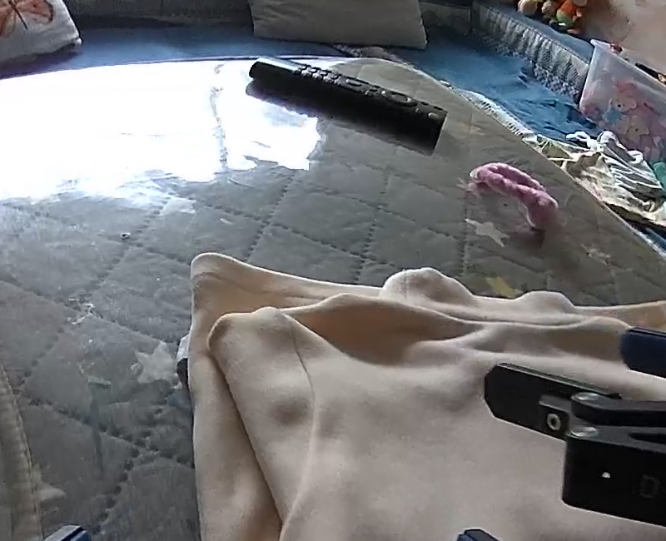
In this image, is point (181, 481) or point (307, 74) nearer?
point (181, 481)

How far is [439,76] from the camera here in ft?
5.680

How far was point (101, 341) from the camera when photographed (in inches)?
9.40

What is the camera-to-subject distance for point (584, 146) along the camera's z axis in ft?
5.010

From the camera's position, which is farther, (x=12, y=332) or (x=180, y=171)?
(x=180, y=171)

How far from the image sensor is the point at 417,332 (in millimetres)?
256

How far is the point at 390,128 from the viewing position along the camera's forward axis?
1.576ft

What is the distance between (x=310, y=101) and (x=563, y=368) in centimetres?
31.6

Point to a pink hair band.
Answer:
(517, 192)

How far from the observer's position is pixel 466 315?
10.70 inches

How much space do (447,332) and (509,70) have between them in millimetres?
1908

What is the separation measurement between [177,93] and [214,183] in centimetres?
13.8

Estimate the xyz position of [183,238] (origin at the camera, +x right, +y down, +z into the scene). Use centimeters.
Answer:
(-7.5, -1.7, 30.6)

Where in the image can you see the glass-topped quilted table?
(72, 267)

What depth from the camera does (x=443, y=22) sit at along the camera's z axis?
6.963 ft

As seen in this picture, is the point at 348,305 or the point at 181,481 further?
the point at 348,305

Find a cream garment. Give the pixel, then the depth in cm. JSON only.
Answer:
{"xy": [380, 434], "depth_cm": 20.4}

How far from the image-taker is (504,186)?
1.328 feet

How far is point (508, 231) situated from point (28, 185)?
29.5cm

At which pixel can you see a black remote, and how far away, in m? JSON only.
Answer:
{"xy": [346, 92], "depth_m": 0.487}

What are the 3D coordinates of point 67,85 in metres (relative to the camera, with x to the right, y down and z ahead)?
(-0.198, -0.150, 0.430)
